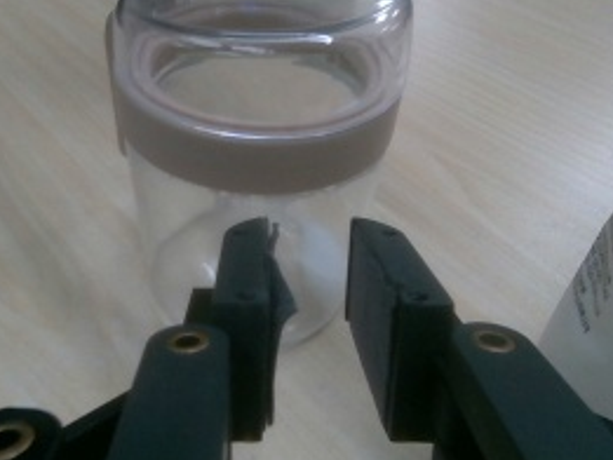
the surface at (501, 76) z distance from camera ... 13.3 inches
depth reading for the surface at (407, 95) ... 12.3 inches
the surface at (261, 125)/the surface at (109, 106) farther from lens ... the surface at (109, 106)
farther item, the surface at (557, 118) vs the surface at (64, 306) ... the surface at (557, 118)
depth at the surface at (151, 282) ... 7.3 inches
range the surface at (64, 306) to the surface at (151, 282) ... 1.4 inches
